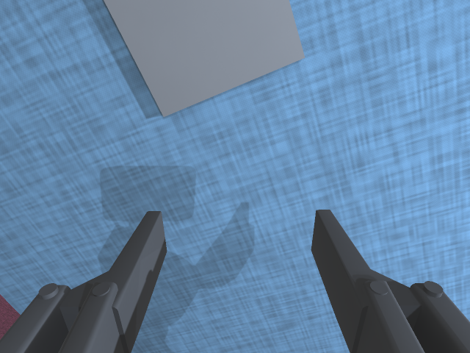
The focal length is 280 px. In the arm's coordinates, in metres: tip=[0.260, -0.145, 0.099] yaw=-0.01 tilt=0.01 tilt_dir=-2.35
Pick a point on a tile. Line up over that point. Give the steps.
Tile: pixel (205, 44)
Where the gripper would land: (239, 151)
Error right in the picture: about -0.022 m
Error up in the picture: about 0.077 m
Picture right, in the arm's axes = (cos(yaw), sin(yaw)) = (cos(-0.01), sin(-0.01)) = (1.000, -0.010)
Picture up, in the arm's axes = (-sin(yaw), cos(yaw)) = (0.010, 1.000)
Move = error right * picture right + error up * picture up = -0.022 * (1.000, -0.010) + 0.077 * (0.010, 1.000) = (-0.021, 0.077) m
Target = tip + move = (0.260, -0.145) + (-0.021, 0.077) = (0.239, -0.068) m
Distance to move = sqrt((-0.021)^2 + 0.077^2) = 0.080 m
Lined up before moving (within 0.02 m)? 0.080 >= 0.02, so no
